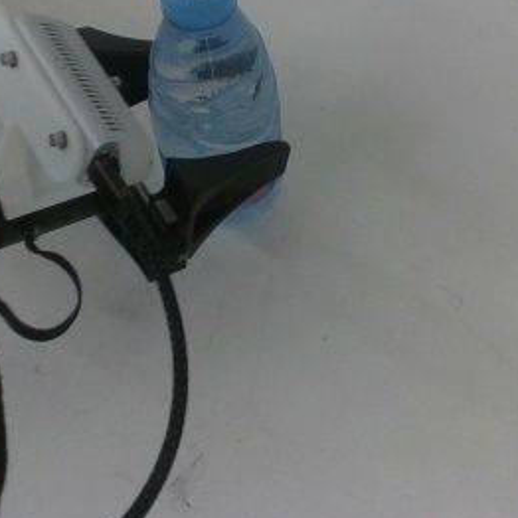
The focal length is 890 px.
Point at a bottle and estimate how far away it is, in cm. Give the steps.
Position in the image: (216, 84)
Edges: (151, 63), (264, 44)
Size in the image = sqrt((264 - 151)**2 + (63 - 44)**2) = 115 px
Real size ~ 5.2 cm
Distance from the camera = focal length * real size / size in the image = 890 * 5.2 / 115 = 40.2 cm
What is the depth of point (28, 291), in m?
0.473
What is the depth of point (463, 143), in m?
0.511
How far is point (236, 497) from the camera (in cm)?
40.9
